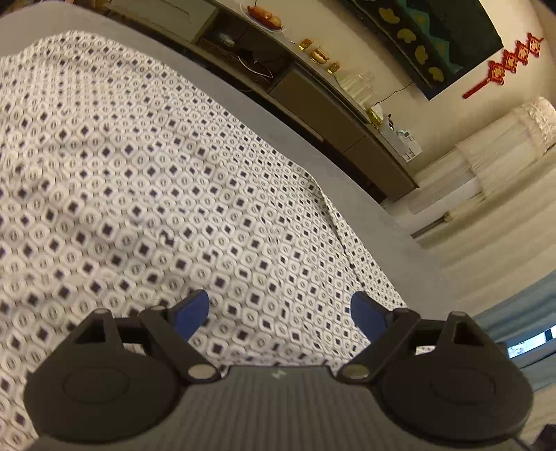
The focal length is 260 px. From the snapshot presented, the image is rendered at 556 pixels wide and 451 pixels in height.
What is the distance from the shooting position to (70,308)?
0.097 m

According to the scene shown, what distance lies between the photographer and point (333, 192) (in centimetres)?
37.4

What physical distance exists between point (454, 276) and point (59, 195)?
6.377 feet

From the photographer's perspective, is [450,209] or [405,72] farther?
[450,209]

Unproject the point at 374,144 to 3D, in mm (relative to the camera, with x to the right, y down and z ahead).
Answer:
(539, -531, 1367)

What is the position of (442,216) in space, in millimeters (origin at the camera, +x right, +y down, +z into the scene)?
(1192, -155, 1659)

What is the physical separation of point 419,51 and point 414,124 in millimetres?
571

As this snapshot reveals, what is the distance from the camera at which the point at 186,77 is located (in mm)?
263

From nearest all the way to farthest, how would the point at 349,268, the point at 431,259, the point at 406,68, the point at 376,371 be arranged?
the point at 376,371 → the point at 349,268 → the point at 431,259 → the point at 406,68

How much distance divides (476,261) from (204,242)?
1.837m

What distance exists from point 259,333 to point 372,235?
29.2 centimetres

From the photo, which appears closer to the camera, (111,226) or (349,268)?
(111,226)

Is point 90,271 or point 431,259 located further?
point 431,259

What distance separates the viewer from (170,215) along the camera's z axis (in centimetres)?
16.9

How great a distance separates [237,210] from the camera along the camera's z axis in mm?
217

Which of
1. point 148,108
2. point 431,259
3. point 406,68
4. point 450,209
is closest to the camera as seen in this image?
point 148,108

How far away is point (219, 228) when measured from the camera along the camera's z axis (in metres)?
0.194

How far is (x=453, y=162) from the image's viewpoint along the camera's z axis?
1432mm

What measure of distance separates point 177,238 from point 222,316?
59 millimetres

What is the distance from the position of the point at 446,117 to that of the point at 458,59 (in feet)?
1.584

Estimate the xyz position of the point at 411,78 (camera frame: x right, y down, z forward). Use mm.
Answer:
(805, -975, 1244)

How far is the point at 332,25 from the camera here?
1.106 m

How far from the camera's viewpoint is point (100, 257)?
0.396 ft
